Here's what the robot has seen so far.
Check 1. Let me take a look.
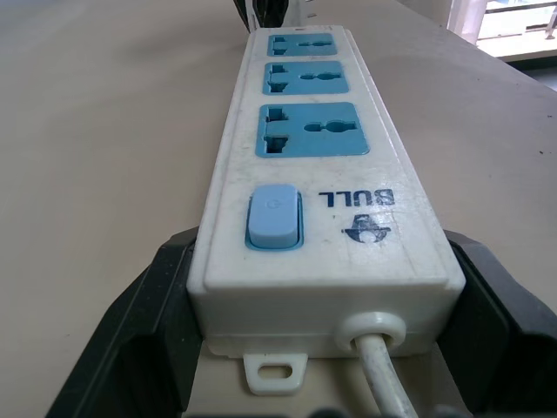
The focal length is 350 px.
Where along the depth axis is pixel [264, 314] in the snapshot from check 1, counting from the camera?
7.2 centimetres

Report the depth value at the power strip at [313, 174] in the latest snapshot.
8.9 centimetres

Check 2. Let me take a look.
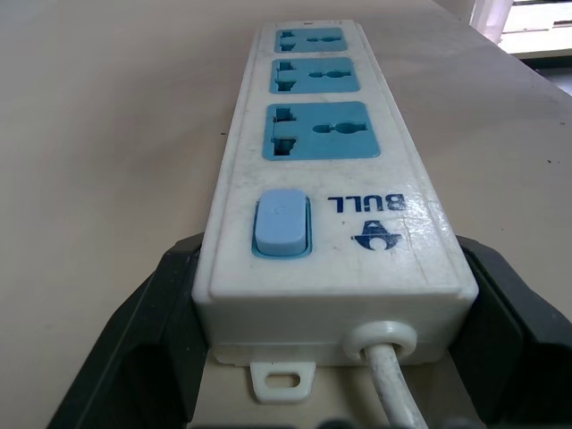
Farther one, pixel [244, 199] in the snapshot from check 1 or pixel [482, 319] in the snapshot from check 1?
pixel [244, 199] in the snapshot from check 1

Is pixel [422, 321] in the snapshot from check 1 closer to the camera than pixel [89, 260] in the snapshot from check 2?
yes

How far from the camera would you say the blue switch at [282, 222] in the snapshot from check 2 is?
7.5 centimetres

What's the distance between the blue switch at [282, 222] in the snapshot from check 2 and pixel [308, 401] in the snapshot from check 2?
4.2 centimetres

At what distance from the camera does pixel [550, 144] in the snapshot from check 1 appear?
14.9 centimetres

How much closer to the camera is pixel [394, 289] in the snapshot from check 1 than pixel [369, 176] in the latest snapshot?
2.3 centimetres

